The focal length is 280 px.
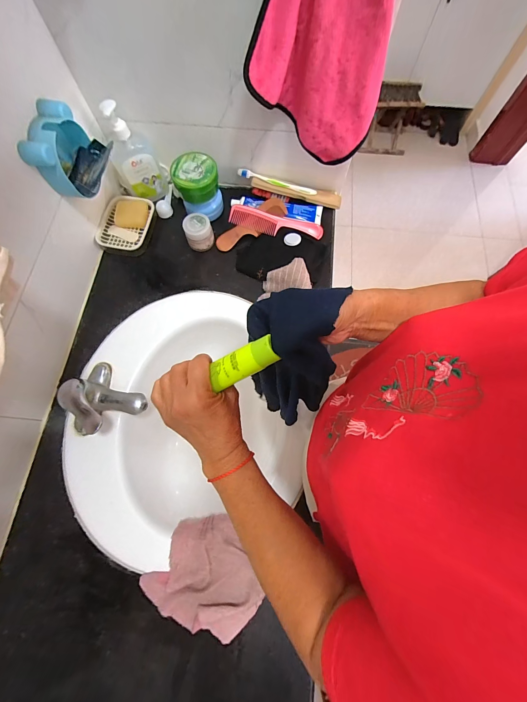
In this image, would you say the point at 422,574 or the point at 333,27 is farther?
the point at 333,27

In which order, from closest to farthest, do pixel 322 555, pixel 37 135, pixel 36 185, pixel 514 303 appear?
1. pixel 514 303
2. pixel 322 555
3. pixel 37 135
4. pixel 36 185

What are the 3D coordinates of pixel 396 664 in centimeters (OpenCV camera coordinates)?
(8.3, 19.6, 17.7)

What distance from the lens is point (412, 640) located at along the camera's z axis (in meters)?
0.171

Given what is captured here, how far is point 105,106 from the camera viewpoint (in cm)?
51.0

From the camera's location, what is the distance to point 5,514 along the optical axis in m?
0.489

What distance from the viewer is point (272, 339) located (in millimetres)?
273

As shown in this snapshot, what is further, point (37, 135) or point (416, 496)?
point (37, 135)

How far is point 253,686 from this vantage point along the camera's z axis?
408 mm

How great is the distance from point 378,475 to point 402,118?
2.393 m

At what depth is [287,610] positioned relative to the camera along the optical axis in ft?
0.868

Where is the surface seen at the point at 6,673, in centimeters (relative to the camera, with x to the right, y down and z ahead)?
(-38.2, 47.8, 42.0)

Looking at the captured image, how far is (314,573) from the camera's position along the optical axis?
27.4 cm

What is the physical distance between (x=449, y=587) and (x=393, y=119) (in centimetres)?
241.0

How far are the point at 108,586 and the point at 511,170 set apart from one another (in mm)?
2605

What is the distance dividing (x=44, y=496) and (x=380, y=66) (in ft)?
2.830

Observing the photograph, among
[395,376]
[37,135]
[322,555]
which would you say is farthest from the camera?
[37,135]

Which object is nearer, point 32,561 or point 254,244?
point 32,561

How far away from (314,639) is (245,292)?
1.728 ft

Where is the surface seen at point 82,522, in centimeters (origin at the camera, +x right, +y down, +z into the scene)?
(-29.8, 28.2, 46.5)

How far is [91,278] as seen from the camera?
0.622 metres

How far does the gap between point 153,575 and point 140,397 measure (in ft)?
0.916

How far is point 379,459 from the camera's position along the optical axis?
8.54 inches
